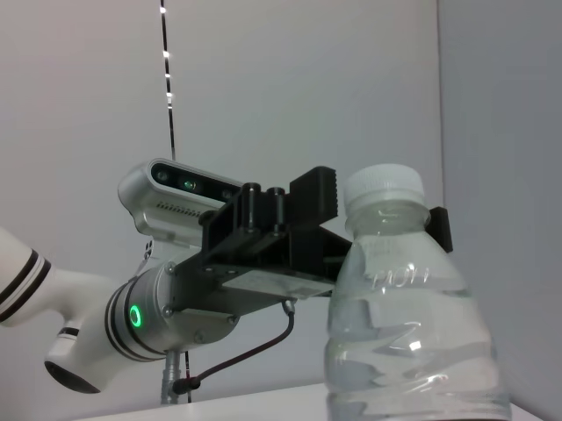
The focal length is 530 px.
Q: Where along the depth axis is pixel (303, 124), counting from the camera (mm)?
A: Pixel (303, 124) sits 762mm from the camera.
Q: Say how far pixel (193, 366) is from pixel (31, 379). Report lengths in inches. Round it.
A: Pixel (193, 366) and pixel (31, 379) are 8in apart.
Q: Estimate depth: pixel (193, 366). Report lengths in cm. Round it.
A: The estimated depth of pixel (193, 366) from the camera is 74cm.
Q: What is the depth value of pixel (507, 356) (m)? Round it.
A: The distance from the camera to pixel (507, 356) is 0.69m.
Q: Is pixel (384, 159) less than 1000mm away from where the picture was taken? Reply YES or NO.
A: YES.
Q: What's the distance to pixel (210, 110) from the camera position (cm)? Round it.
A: The distance from the camera to pixel (210, 110) is 73cm.
